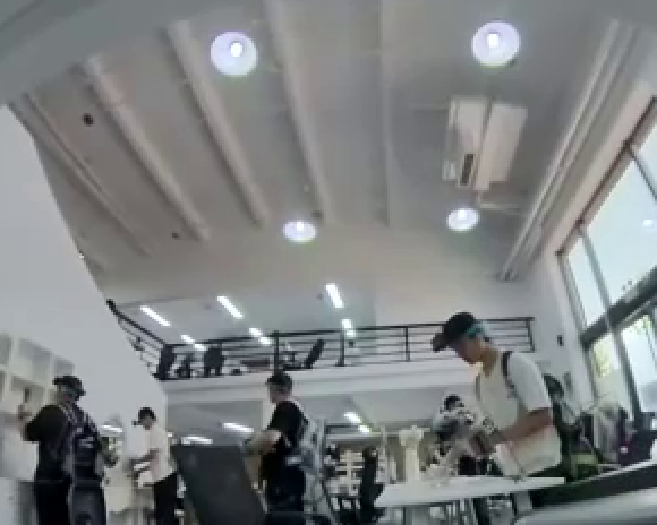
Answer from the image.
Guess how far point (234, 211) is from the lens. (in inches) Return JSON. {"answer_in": 279.1}
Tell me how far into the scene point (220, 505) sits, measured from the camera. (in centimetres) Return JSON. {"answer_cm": 114.2}
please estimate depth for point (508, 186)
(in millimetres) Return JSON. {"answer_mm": 5408}
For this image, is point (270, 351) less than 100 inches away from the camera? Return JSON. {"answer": false}
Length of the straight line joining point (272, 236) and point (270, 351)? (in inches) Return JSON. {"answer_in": 89.8}
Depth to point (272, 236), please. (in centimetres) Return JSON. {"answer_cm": 724.4}
